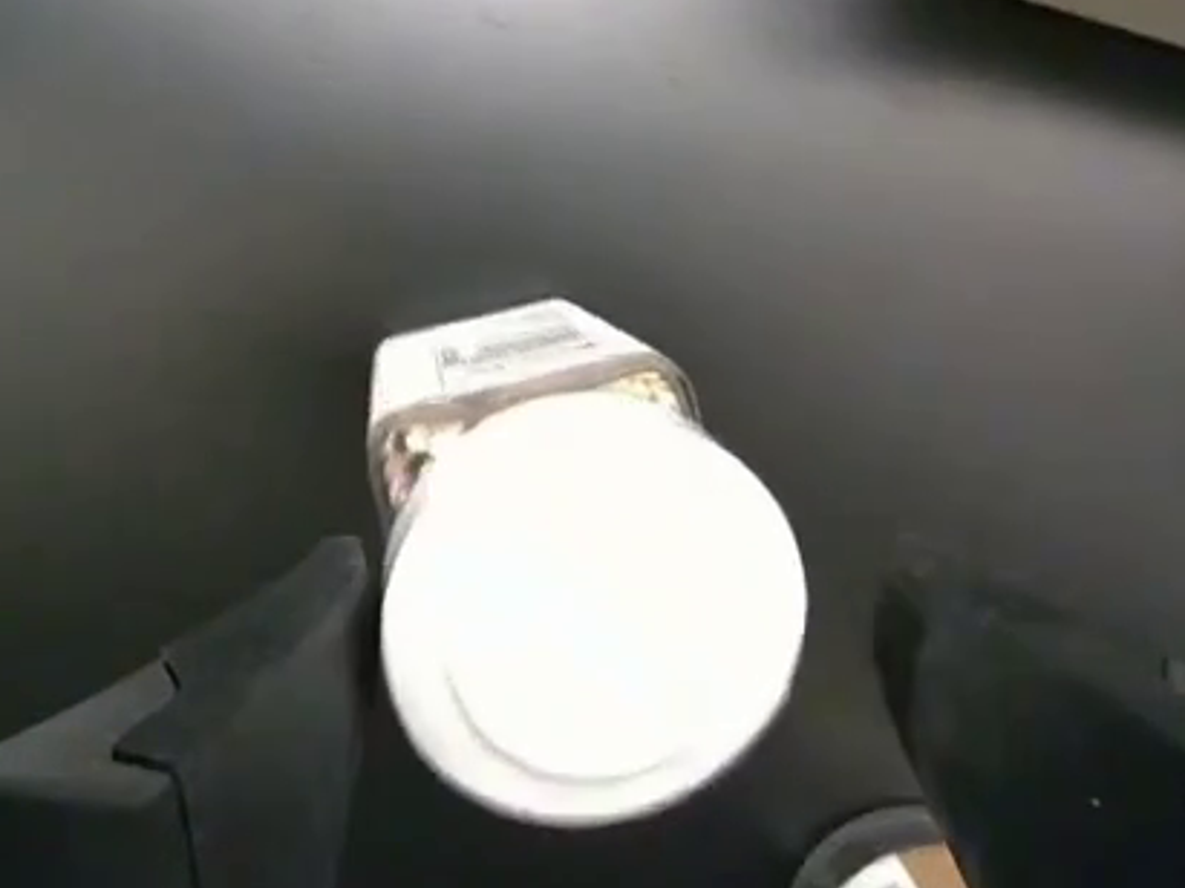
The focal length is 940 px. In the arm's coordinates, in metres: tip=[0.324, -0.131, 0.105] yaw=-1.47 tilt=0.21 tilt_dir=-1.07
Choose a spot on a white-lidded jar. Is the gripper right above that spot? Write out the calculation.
White-lidded jar: at (592, 606)
Going straight down, the gripper lands at: (622, 586)
Gap right in the image ≈ -0.008 m
Gap up in the image ≈ 0.007 m (measured in the arm's xy plane; from this camera angle, the point appears below the landing spot)
Image right, in the arm's axes = (cos(yaw), sin(yaw)) = (cos(-1.47), sin(-1.47)) = (0.101, -0.995)
Image up, in the arm's axes = (-sin(yaw), cos(yaw)) = (0.995, 0.101)
Move = gap right × image right + gap up × image up = -0.008 × (0.101, -0.995) + 0.007 × (0.995, 0.101) = (0.006, 0.009) m
Target = tip + move = (0.324, -0.131) + (0.006, 0.009) = (0.330, -0.122) m
Length of the move = √(0.006² + 0.009²) = 0.011 m
Lined up (within 0.02 m)? 0.011 < 0.02, so yes
